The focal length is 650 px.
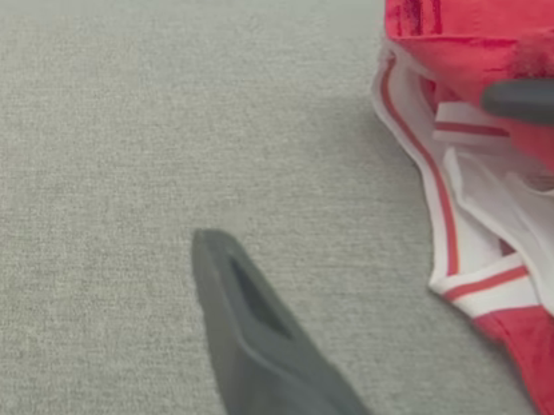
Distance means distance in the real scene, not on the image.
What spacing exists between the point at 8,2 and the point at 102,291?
0.265 metres

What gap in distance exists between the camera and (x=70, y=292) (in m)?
0.204

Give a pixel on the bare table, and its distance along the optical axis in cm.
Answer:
(60,240), 22.0 cm

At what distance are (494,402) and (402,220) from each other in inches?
2.91

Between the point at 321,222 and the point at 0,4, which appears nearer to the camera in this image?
the point at 321,222

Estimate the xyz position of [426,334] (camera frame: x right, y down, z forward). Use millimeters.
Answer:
(44, 39, 224)

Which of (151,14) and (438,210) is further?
(151,14)

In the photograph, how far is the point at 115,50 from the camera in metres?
0.342

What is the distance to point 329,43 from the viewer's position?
0.381 m

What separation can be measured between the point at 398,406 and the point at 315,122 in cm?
14.0

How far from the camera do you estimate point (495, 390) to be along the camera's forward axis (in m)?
0.214

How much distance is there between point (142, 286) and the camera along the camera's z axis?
213mm

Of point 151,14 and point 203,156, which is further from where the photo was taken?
point 151,14

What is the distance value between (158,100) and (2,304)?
0.138 m

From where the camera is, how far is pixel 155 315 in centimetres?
20.6

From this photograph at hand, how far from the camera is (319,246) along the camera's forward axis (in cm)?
24.3

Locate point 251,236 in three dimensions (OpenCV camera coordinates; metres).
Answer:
(-0.009, 0.011, 0.241)

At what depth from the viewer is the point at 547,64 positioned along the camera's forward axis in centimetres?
23.0
